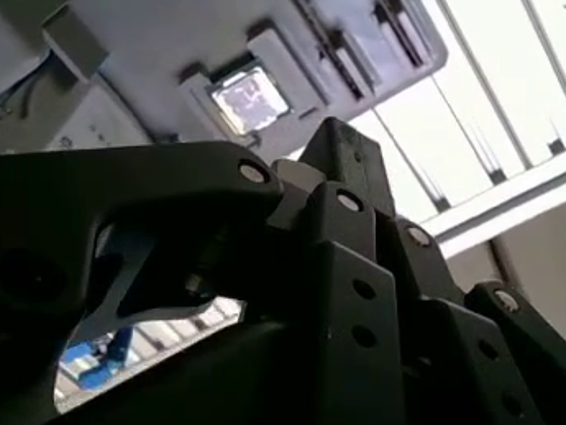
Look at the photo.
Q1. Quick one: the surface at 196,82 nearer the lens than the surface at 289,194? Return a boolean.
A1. False

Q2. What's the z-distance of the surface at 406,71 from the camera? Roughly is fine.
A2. 14 in

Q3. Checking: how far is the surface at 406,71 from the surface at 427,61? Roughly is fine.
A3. 1 in

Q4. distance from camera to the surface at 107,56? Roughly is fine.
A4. 14 in

